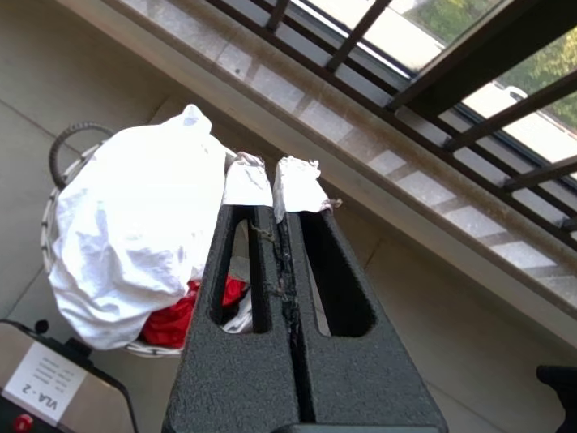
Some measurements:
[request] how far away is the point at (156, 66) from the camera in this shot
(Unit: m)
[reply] About 0.923m.
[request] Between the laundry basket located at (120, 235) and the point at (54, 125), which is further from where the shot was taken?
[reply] That's the point at (54, 125).
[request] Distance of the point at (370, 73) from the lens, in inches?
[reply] Close to 30.9in.
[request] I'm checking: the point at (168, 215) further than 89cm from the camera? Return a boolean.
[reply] False
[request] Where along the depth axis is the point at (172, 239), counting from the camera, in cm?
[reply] Somewhere near 69.9cm.
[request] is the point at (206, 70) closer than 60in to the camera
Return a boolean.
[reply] True
